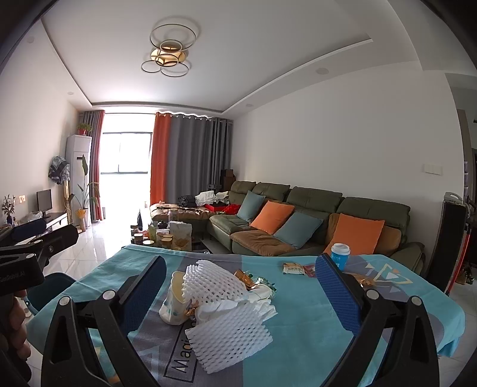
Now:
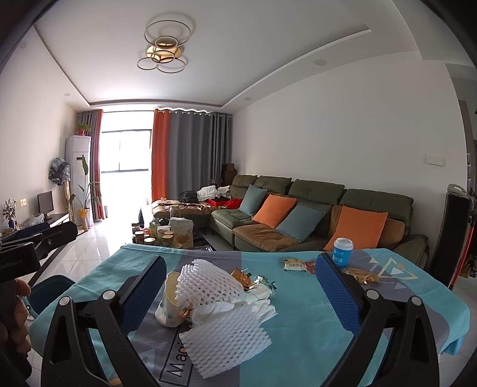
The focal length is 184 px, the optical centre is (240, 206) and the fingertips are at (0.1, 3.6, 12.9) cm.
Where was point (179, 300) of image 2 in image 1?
[186, 297]
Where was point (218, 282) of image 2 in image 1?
[223, 282]
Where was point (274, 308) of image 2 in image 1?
[274, 308]
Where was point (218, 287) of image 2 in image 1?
[223, 286]
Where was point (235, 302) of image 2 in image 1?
[238, 301]
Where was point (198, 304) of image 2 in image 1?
[203, 302]
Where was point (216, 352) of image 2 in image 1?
[221, 348]
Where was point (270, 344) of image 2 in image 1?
[271, 341]
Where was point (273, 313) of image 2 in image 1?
[274, 312]
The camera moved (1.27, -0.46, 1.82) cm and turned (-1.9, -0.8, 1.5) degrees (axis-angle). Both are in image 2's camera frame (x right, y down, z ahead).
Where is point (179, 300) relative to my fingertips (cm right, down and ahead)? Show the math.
Match in image 1: (186, 297)
Lens distortion: too large to triangulate
Depth ≈ 21.3 cm
Right of the camera ≈ -8.1 cm
Down from the camera ≈ 12.6 cm
Offset = (right, down, depth) - fingertips = (-8.1, 12.6, 21.3) - (0.1, 3.6, 12.9) = (-8.2, 9.0, 8.4) cm
Would closing now pinch that exact spot? no
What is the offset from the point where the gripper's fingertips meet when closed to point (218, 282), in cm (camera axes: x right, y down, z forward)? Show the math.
Match in image 1: (223, 282)
Lens distortion: small
Without the rotation = (223, 282) rotated by (1.9, 0.8, -1.5) degrees = (228, 275)
Disparity in x = 228 - 218 = 10 px
Pixels from centre = 228 - 240 = -12 px
Depth = (focal length * move right - pixels from centre * move ahead) / disparity = (184 * 1.27 - (-12) * 1.82) / 10 = (233.68 - (-21.84)) / 10 = 255.52 / 10 = 25.6 cm
Right of the camera ≈ -3.2 cm
Down from the camera ≈ 11.5 cm
Offset = (right, down, depth) - fingertips = (-3.2, 11.5, 25.6) - (0.1, 3.6, 12.9) = (-3.3, 7.9, 12.7) cm
Would closing now pinch that exact spot? no
